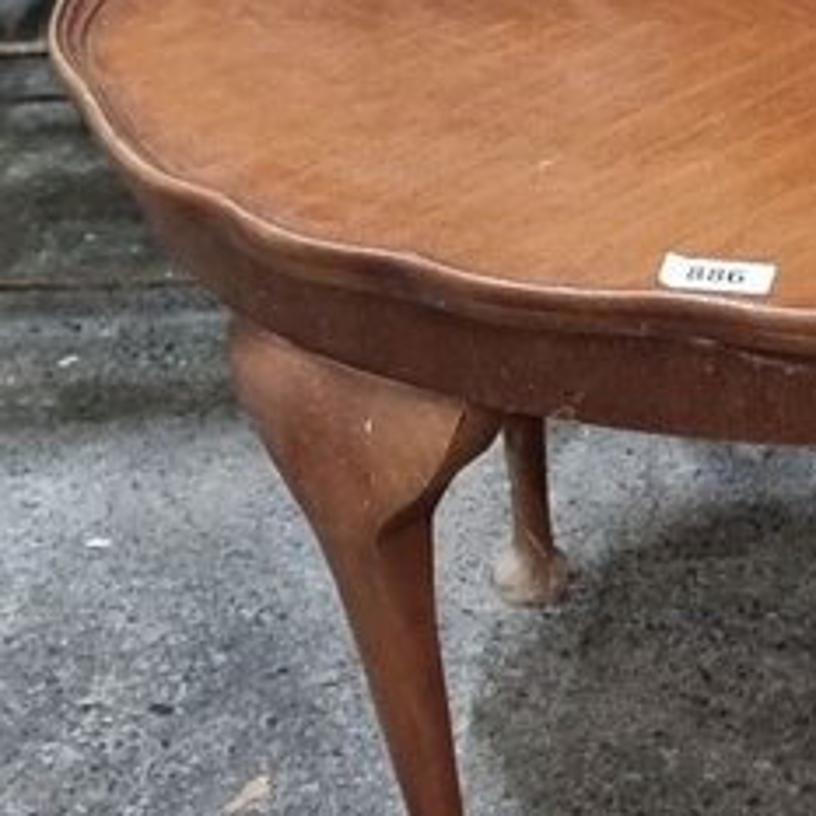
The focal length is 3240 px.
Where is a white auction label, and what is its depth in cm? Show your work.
Position in the image: (716, 274)
Edge pixels: (660, 271), (772, 281)
Apparent span = √((772 − 660)² + (281 − 271)²) = 112 px
Physical span ≈ 4.7 cm
Depth = focal length × physical span / apparent span = 3240 × 4.7 / 112 = 136.0 cm
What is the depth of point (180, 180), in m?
1.417
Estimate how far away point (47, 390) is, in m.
2.317
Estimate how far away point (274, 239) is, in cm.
137.3
